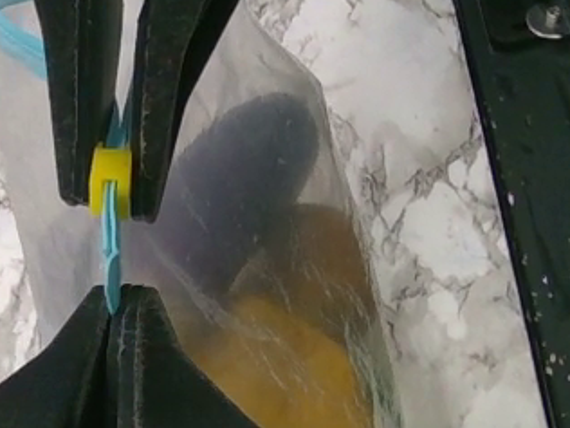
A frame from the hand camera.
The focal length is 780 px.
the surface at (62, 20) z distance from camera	14 centimetres
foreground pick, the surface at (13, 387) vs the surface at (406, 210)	the surface at (13, 387)
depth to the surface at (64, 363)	10 centimetres
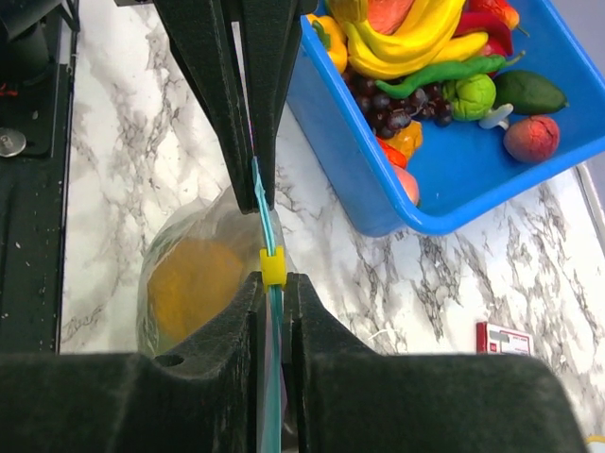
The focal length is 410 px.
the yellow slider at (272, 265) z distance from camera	13 centimetres
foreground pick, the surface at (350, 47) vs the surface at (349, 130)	the surface at (349, 130)
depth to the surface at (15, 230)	35 centimetres
